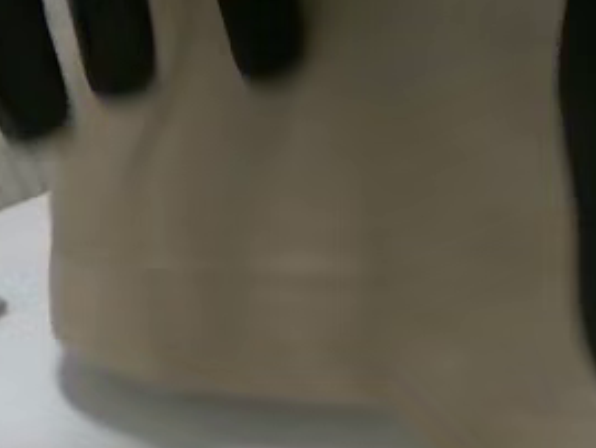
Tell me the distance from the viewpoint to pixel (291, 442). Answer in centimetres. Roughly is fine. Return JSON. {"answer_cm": 22}
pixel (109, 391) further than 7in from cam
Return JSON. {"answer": true}
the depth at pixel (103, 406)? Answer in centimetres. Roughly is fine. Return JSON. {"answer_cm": 26}
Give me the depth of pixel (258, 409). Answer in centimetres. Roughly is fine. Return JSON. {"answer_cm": 24}
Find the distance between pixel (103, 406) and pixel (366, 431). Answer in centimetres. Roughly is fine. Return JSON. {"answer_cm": 9}
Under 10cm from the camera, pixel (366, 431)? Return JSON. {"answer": false}
